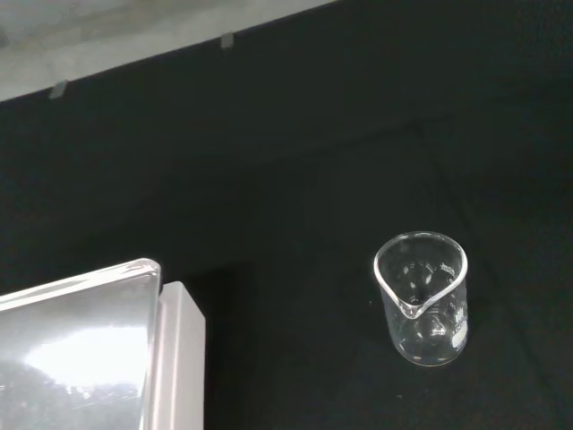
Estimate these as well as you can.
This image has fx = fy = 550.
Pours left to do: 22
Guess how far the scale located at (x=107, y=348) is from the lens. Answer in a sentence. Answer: Its depth is about 13.2 inches.
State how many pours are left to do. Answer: 22 pours
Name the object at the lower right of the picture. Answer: A clear glass beaker
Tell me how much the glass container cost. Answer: The photo can't show what it cost.
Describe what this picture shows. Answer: An empty clear glass beaker stands on a black surface, with part of a shiny metal-topped device at the lower left and a strip of grey along the top left.
